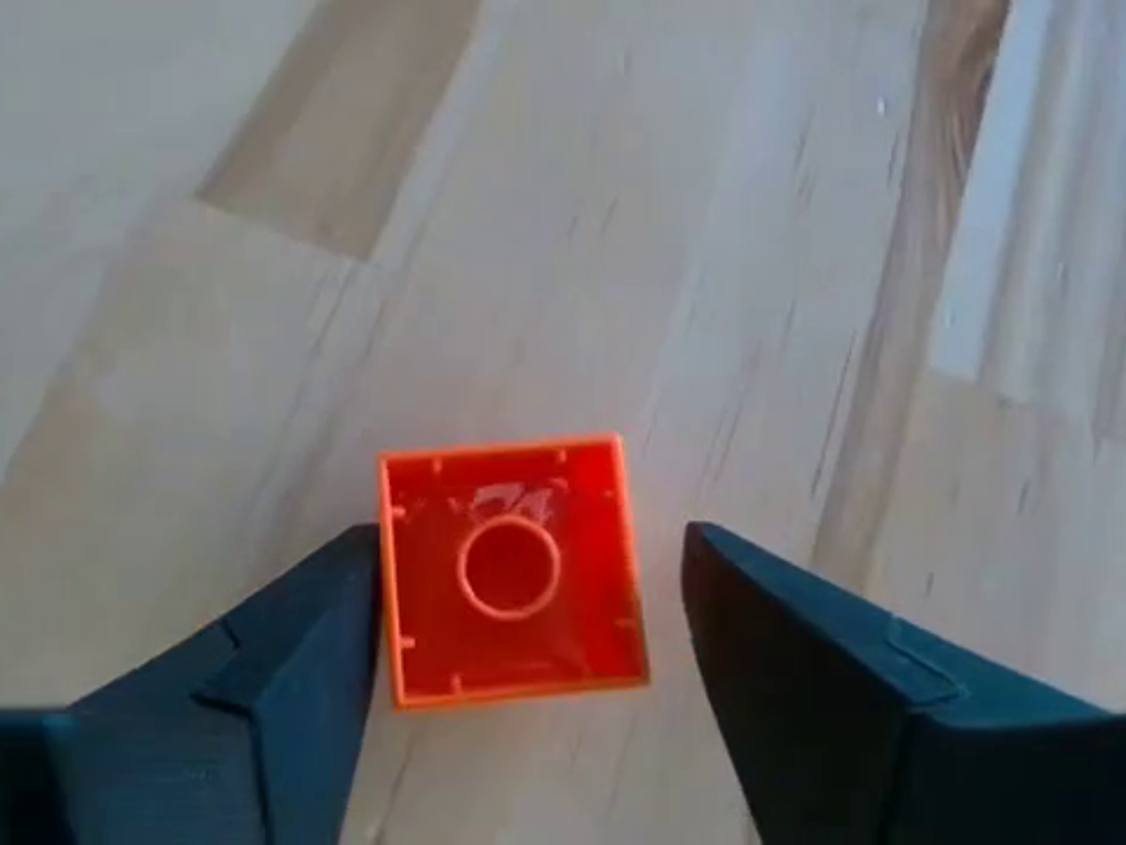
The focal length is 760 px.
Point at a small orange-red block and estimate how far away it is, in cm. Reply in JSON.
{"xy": [510, 573], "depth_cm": 9.6}
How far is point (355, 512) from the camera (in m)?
0.115
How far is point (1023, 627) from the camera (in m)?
0.118
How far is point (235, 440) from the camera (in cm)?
11.6
